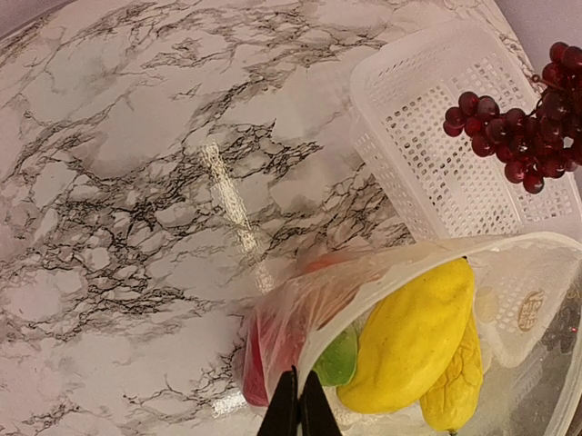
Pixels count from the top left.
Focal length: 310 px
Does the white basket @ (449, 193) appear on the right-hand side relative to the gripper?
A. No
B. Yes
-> B.
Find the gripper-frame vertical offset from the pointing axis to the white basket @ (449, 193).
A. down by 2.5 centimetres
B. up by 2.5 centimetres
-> A.
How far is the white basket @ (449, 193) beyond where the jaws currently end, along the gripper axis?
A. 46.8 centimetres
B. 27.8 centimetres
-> B.
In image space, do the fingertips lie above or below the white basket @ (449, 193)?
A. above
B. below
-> B.
